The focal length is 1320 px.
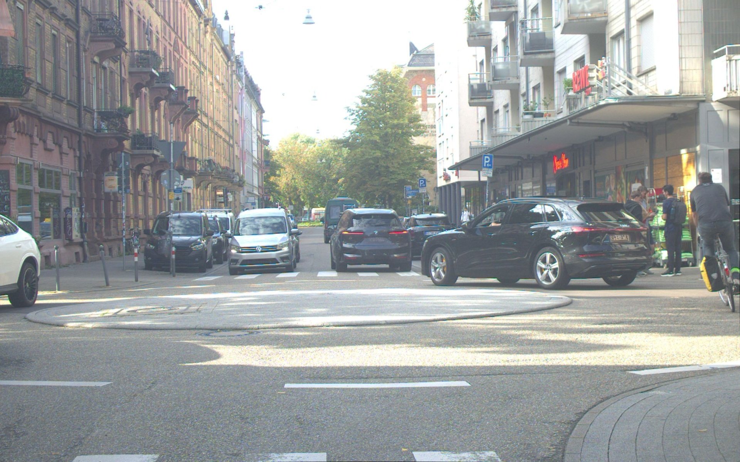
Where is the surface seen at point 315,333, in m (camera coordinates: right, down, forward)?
(-0.59, 1.23, 15.20)

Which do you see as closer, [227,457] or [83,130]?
[227,457]

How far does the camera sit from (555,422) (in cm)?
923

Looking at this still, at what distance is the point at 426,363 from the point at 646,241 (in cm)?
1069

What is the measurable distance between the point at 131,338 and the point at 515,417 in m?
6.93

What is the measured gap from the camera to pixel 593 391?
10.7m

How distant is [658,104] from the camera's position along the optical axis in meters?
28.0

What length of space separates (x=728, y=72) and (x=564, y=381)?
710 inches

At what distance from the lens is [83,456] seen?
8.08m

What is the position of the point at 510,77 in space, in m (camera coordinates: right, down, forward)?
(5.75, -5.94, 53.12)

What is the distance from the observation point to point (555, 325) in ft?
51.5

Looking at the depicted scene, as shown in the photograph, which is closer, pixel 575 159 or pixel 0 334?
pixel 0 334

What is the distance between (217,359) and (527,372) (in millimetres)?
3115

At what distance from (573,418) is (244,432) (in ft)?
7.70

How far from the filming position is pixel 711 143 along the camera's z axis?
28.1 metres

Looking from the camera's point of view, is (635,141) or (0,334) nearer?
(0,334)

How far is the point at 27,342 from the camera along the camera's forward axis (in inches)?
595

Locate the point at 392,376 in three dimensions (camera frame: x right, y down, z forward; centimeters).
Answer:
(22, 132, 1167)

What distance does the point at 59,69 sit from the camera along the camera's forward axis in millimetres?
40385

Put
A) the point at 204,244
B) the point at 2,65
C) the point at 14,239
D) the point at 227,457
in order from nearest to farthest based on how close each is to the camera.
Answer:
the point at 227,457, the point at 14,239, the point at 2,65, the point at 204,244

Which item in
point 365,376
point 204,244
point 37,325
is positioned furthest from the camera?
point 204,244

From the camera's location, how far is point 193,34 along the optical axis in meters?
79.2

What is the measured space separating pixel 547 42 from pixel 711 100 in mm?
15649
